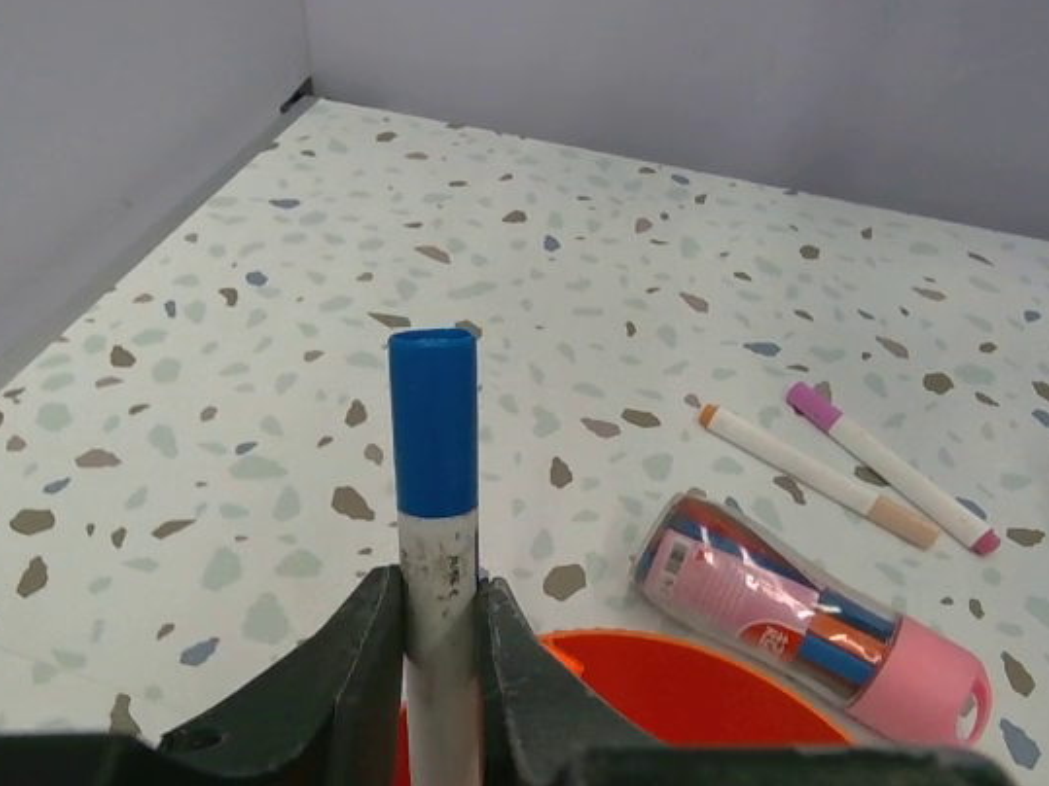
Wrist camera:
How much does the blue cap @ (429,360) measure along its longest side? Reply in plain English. The object referred to as the blue cap @ (429,360) is roughly 1.2 in long.
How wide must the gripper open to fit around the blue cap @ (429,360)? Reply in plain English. The blue cap @ (429,360) has a width of 0.5 in.
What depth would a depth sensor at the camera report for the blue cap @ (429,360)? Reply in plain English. The camera sees the blue cap @ (429,360) at a depth of 4.9 in.
